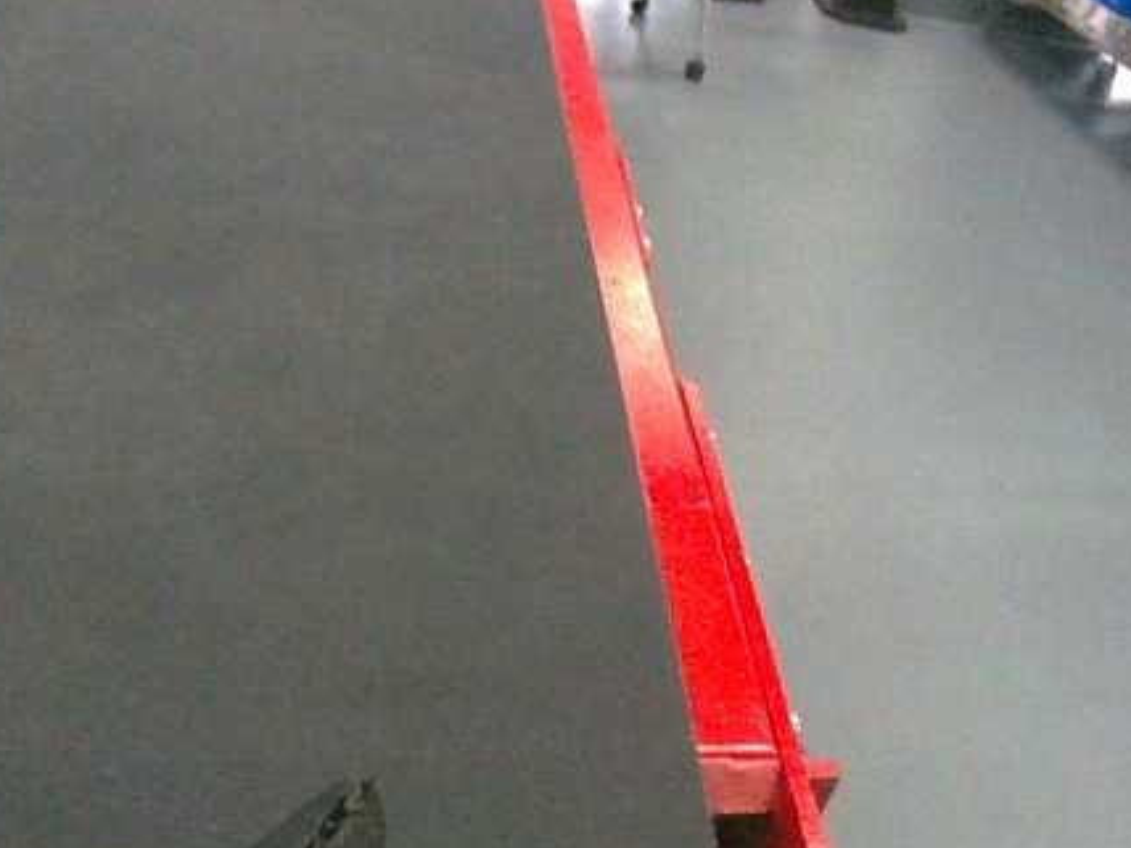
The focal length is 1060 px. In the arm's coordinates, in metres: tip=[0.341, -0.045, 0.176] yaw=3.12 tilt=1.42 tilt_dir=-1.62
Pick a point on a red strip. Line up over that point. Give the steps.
Red strip: at (654, 490)
Spot straight below the gripper: below the picture
Gap right in the picture ≈ 0.006 m
Gap up in the picture ≈ 0.319 m
Picture right, in the arm's axes = (cos(yaw), sin(yaw)) = (cos(3.12), sin(3.12)) = (-1.000, 0.022)
Picture up, in the arm's axes = (-sin(yaw), cos(yaw)) = (-0.022, -1.000)
Move = gap right × picture right + gap up × picture up = 0.006 × (-1.000, 0.022) + 0.319 × (-0.022, -1.000) = (-0.013, -0.319) m
Target = tip + move = (0.341, -0.045) + (-0.013, -0.319) = (0.328, -0.364) m
Length of the move = √((-0.013)² + (-0.319)²) = 0.319 m
Lined up before the move (within 0.02 m)? 0.319 ≥ 0.02, so no
